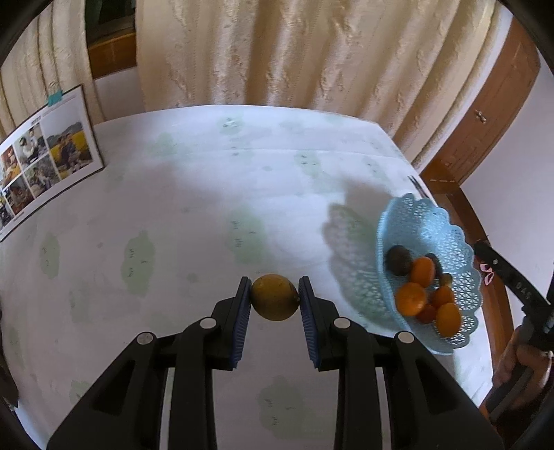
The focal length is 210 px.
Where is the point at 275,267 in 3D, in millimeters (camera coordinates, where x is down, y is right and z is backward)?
(40, 1, -219)

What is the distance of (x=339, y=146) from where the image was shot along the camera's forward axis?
357mm

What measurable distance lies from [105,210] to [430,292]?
0.449 m

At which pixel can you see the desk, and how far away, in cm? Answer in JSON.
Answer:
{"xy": [194, 208], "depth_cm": 23.7}

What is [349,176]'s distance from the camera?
0.318 meters

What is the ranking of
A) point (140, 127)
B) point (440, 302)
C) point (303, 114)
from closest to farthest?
point (440, 302) < point (140, 127) < point (303, 114)

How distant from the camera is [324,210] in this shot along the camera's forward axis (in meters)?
0.270

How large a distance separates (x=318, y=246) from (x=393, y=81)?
690 mm

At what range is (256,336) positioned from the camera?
17.9 cm

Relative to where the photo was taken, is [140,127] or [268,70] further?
[268,70]

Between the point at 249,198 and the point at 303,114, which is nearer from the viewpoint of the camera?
the point at 249,198

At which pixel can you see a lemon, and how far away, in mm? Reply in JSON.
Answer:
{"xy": [274, 297], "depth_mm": 102}

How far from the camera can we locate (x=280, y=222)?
0.816 feet

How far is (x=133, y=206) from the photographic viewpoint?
221mm

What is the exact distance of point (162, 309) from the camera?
0.567 ft

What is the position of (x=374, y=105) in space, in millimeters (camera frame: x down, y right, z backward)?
(-432, 352, -597)

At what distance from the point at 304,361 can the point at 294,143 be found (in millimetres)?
312

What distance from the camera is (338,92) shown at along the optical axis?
0.621m

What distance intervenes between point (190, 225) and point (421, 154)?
3.350ft
